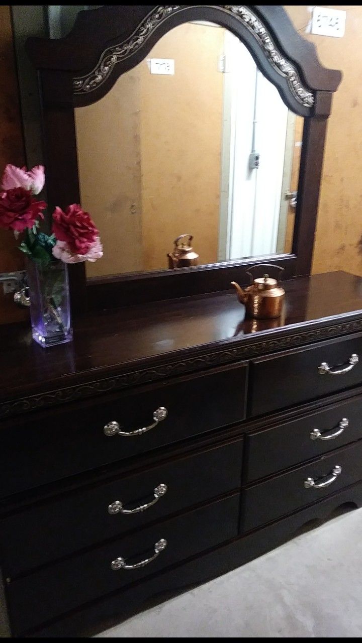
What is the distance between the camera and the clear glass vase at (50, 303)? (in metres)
It's about 1.79 m away.
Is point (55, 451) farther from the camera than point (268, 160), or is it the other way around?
Point (268, 160) is the farther one.
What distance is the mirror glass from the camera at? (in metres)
The depth is 2.09 m.
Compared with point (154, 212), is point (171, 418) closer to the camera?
Yes
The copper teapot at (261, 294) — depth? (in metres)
Somewhere near 1.95 m.
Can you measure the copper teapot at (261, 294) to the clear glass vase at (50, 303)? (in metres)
Just about 0.67 m.
